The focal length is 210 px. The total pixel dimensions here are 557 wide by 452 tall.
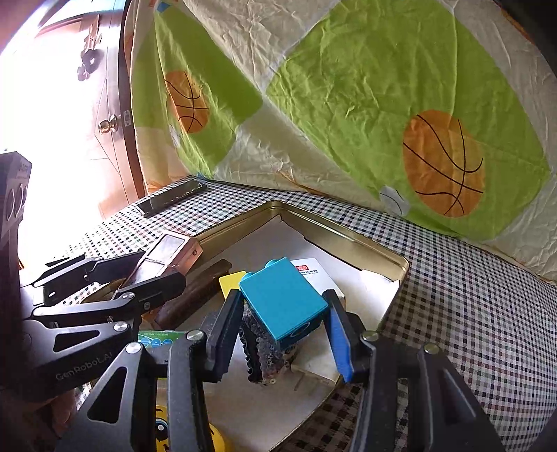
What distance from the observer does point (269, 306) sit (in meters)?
0.100

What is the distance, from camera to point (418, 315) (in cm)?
19.1

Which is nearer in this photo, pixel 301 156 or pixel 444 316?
pixel 444 316

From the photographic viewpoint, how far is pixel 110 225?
33.9cm

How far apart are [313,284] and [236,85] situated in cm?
38.2

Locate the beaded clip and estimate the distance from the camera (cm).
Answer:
(261, 344), 13.9 cm

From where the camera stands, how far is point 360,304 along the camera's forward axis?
204mm

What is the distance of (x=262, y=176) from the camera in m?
0.423

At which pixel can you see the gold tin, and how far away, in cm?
[348,239], 23.9 cm

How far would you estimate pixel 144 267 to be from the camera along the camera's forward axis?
141 mm

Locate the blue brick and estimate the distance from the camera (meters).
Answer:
(283, 303), 0.101 meters

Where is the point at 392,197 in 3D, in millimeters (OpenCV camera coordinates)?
(187, -70, 319)

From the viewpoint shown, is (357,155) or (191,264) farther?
(357,155)

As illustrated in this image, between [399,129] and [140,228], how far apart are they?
17.80 inches

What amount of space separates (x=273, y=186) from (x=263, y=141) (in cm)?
9.7

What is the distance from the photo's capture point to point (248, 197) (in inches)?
16.29

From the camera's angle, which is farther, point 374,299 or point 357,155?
point 357,155

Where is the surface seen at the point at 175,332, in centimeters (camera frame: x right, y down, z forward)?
(-8.5, 7.5, 14.6)

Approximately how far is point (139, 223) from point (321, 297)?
0.378 metres

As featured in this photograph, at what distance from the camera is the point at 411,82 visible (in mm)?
192
